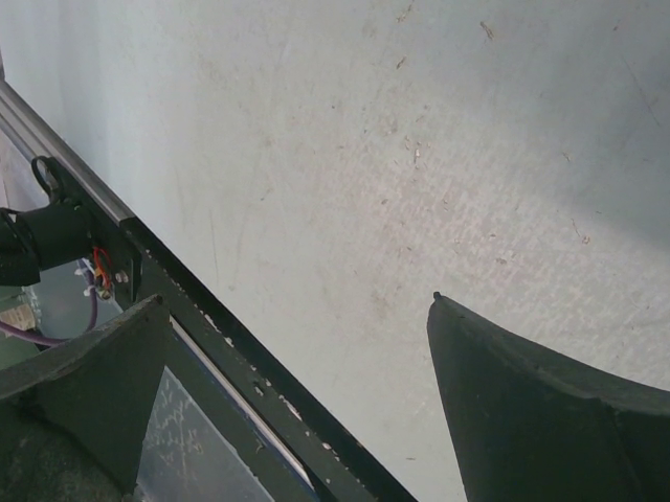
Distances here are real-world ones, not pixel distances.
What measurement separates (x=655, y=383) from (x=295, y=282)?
18.5 cm

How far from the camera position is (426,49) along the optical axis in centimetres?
18.5

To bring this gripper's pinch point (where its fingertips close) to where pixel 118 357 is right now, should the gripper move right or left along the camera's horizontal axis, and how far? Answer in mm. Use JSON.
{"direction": "left", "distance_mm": 38}

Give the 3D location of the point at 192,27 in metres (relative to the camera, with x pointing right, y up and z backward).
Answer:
(-0.089, 0.139, -0.273)

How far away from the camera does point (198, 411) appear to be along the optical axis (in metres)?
0.444

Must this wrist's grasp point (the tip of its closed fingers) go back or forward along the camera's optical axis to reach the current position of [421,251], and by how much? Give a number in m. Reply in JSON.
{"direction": "forward", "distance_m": 0.069}

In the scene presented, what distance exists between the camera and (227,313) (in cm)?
36.0

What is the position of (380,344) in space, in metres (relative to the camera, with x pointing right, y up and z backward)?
(0.025, -0.053, -0.256)

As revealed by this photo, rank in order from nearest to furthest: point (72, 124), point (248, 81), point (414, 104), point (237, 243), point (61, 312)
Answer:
point (414, 104)
point (248, 81)
point (237, 243)
point (72, 124)
point (61, 312)

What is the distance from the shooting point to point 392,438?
27.4 centimetres

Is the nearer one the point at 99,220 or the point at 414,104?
the point at 414,104

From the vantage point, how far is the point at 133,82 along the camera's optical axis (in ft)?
1.102

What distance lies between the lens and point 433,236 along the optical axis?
8.30 inches

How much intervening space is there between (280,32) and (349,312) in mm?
156

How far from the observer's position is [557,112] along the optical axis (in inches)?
6.42

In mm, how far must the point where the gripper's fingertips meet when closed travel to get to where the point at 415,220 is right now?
88

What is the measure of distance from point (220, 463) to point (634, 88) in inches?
17.95

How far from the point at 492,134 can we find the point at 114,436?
0.535 ft

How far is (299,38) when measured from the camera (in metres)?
0.224

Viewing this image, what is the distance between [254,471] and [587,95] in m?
0.385

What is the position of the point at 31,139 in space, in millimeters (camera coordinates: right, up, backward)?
(-377, 139, -531)

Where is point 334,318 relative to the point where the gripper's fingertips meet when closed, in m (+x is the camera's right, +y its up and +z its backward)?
(0.011, -0.024, -0.124)

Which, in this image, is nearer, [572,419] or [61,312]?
[572,419]

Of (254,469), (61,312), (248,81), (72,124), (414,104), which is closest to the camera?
(414,104)

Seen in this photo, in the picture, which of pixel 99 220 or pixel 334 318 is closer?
pixel 334 318

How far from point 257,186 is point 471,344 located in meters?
0.197

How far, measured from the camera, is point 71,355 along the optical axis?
89mm
